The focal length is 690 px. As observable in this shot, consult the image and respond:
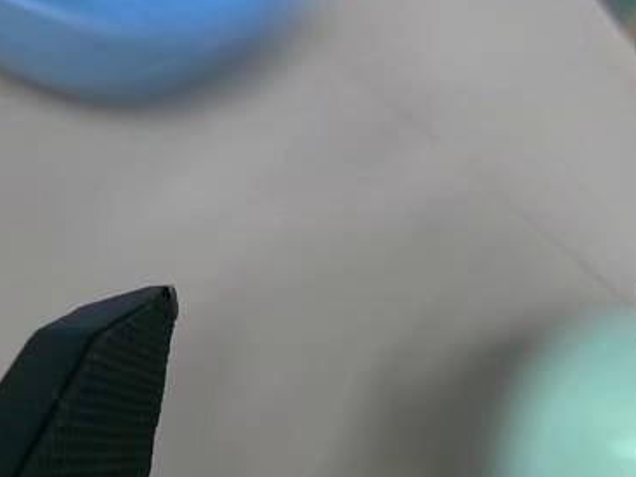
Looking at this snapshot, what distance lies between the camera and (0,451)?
6.2cm

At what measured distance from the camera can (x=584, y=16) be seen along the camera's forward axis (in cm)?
42.6

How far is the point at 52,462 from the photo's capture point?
64 millimetres

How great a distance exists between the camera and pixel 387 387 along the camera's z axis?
216 millimetres

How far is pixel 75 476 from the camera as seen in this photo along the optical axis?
68 millimetres

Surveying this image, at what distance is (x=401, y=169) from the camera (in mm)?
281

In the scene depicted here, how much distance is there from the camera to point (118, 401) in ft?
0.265

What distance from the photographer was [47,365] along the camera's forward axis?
0.072m

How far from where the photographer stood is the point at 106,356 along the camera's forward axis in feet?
0.255
